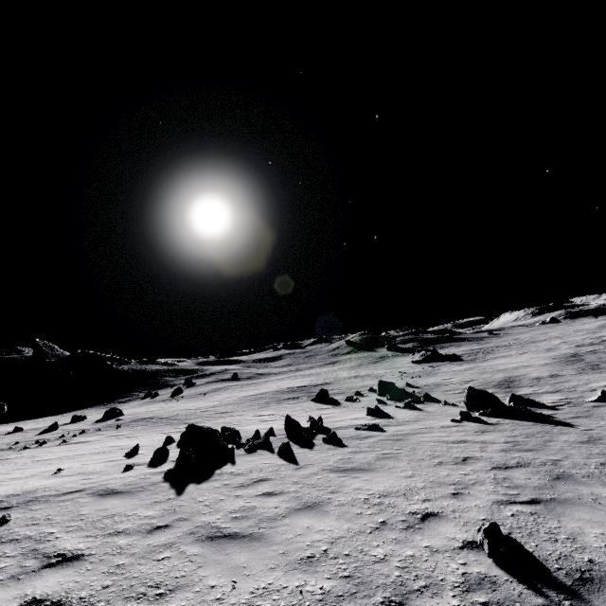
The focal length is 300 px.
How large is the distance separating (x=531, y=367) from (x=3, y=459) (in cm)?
4111

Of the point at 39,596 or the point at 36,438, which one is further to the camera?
the point at 36,438

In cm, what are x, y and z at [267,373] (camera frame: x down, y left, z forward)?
(1753, 883, 7531)

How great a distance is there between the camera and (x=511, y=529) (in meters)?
4.91

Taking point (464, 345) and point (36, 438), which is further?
point (464, 345)

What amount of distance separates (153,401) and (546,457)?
5184cm

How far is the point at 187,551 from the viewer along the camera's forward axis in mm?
4625

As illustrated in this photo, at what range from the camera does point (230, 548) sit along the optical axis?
4.66m

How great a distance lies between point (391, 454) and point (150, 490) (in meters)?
6.92

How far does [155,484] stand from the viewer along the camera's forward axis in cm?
785

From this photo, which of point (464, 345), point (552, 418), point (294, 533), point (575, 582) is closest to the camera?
point (575, 582)

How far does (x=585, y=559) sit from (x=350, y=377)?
137 feet

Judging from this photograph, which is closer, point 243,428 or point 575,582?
point 575,582

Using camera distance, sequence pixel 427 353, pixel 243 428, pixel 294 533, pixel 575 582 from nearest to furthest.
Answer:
pixel 575 582, pixel 294 533, pixel 243 428, pixel 427 353

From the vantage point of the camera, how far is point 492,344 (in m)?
69.8

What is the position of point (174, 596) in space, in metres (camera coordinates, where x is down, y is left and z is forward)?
(3.54, 1.55, 3.66)

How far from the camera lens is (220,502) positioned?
648 centimetres

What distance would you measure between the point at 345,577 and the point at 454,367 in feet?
137

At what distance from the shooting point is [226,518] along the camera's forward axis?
5703 millimetres

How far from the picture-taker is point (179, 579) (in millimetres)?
3961

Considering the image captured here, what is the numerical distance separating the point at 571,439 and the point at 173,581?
12325 millimetres

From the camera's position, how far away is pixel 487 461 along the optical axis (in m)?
8.38

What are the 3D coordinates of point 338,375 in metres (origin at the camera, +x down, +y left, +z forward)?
(11.98, -5.87, 50.12)
